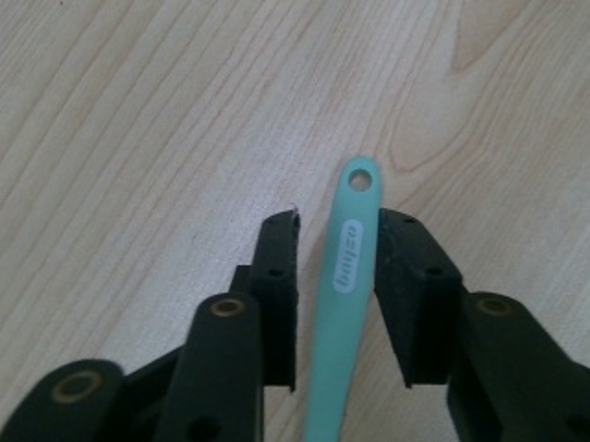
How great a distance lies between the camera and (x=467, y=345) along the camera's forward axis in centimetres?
6.7

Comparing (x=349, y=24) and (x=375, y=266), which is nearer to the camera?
(x=375, y=266)

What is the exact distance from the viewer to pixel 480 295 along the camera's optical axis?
75mm

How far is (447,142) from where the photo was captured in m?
0.143

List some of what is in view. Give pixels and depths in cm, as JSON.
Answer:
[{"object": "mint-green handle", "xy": [343, 297], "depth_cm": 13.4}]

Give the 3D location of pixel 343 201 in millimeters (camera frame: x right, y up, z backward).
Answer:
(17, 7, -138)

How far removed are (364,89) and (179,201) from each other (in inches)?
3.13

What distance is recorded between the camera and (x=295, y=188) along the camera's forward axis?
5.73 inches

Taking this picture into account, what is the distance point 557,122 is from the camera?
140 mm

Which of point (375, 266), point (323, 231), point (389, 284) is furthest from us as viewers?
point (323, 231)

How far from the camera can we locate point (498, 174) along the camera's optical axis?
0.460 ft

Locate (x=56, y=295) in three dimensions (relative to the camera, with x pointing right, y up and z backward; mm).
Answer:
(-90, -28, -150)

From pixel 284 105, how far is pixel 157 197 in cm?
5.8

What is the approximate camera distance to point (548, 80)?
0.141 m

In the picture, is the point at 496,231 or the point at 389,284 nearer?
the point at 389,284

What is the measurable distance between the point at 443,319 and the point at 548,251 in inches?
3.37

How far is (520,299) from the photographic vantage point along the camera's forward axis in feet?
0.449

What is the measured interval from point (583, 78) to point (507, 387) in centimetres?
13.5
